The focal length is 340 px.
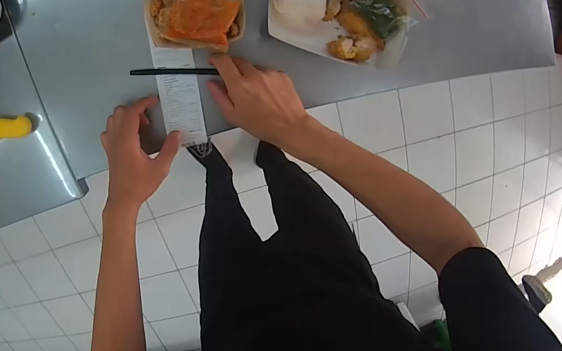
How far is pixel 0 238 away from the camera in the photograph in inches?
51.03

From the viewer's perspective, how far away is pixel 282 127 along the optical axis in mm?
405

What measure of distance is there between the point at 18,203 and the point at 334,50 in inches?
22.23

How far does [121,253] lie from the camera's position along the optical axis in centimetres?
39.0

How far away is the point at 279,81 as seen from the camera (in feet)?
1.322

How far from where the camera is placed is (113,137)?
41.8cm

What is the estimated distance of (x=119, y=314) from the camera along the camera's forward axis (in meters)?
0.368

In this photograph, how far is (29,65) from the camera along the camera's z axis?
0.393m

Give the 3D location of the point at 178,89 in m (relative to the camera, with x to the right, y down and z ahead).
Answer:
(-0.138, -0.124, 0.450)

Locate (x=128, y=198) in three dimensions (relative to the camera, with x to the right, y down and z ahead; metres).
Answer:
(-0.192, 0.027, 0.396)

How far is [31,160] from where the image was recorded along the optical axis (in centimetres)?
43.0

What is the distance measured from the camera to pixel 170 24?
0.374 meters

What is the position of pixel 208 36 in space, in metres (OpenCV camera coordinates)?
(-0.079, -0.171, 0.382)
